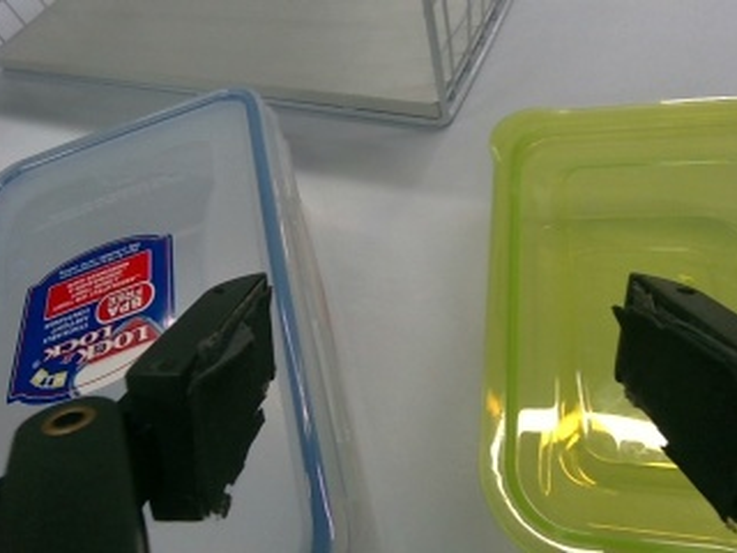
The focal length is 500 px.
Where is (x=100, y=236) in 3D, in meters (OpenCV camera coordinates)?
(-0.096, -0.014, 0.185)

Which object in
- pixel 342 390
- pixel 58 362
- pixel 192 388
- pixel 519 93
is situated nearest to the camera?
pixel 192 388

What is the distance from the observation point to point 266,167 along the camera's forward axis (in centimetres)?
18.5

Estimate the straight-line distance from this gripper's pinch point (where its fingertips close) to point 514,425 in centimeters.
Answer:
8.9

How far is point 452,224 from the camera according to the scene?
233mm

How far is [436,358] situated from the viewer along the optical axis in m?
0.20

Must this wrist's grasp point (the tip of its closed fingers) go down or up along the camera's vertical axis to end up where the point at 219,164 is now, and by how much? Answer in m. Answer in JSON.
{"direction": "up", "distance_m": 0.048}

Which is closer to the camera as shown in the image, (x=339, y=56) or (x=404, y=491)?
(x=404, y=491)

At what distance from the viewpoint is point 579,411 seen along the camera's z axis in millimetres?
174

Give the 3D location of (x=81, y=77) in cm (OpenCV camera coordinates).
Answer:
(-21.4, -14.9, 38.7)

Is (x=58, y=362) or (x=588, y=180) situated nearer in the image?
(x=58, y=362)

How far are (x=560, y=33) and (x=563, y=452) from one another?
0.784 ft

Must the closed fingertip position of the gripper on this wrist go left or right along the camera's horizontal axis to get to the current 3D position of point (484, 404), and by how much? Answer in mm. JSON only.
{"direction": "right", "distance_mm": 27}

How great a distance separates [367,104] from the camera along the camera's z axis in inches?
10.99

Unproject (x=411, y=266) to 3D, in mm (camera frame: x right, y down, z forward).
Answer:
(20, -5, 226)

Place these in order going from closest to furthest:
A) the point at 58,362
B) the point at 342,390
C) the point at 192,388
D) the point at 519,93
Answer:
the point at 192,388
the point at 58,362
the point at 342,390
the point at 519,93

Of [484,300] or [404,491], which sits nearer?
[404,491]

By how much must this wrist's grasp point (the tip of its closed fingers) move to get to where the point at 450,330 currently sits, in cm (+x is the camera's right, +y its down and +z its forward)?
(1.7, 1.6, 9.3)

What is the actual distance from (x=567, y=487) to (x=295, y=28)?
309 mm

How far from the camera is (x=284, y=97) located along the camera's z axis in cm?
30.7

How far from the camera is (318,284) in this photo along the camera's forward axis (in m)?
0.23

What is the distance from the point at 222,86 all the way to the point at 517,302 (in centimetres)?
23.7

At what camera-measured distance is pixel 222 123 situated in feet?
0.67

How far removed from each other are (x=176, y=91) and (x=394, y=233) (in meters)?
0.21

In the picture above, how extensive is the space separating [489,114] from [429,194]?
6.1 cm

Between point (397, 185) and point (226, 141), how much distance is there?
90mm

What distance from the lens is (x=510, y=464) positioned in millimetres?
171
